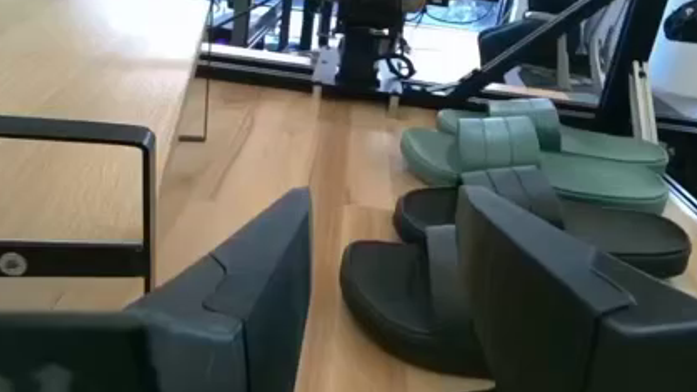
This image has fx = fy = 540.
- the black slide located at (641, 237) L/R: right
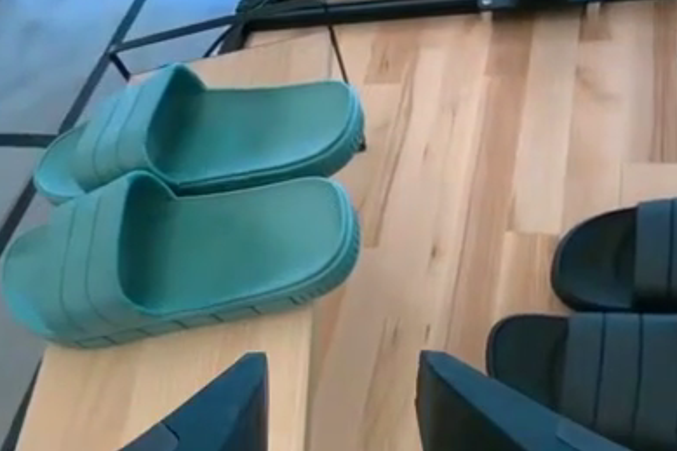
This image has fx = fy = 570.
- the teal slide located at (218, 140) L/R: left
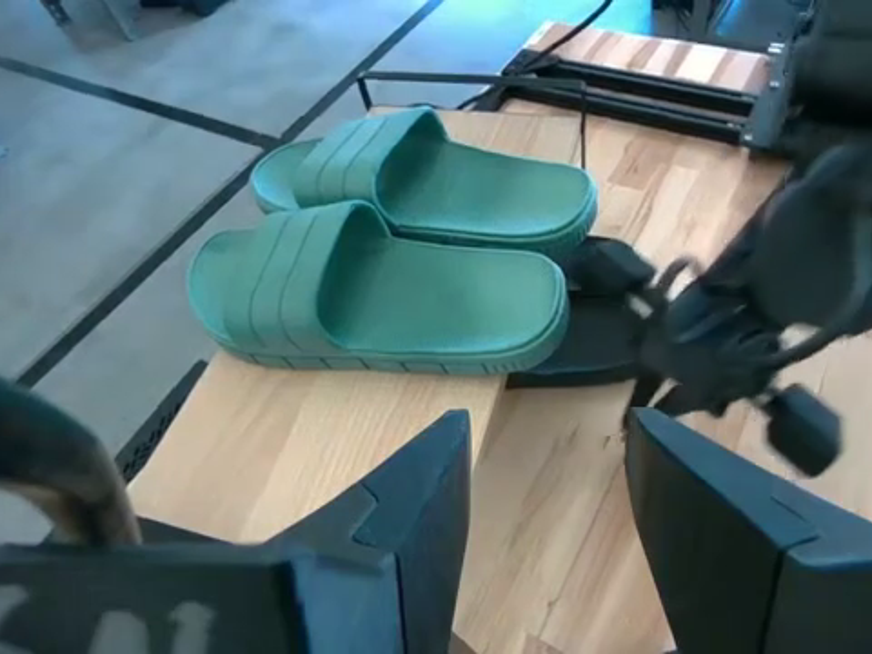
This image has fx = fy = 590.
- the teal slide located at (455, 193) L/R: left
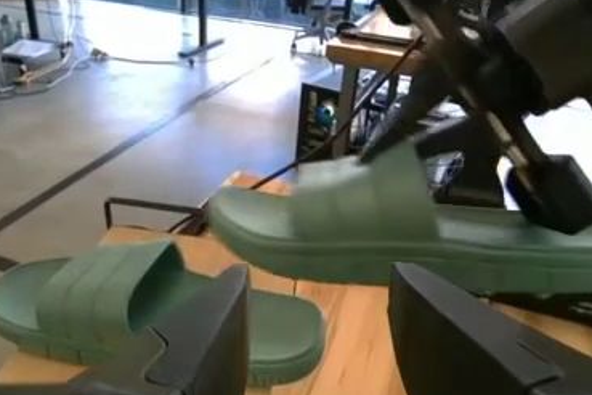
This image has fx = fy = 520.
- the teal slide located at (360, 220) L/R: right
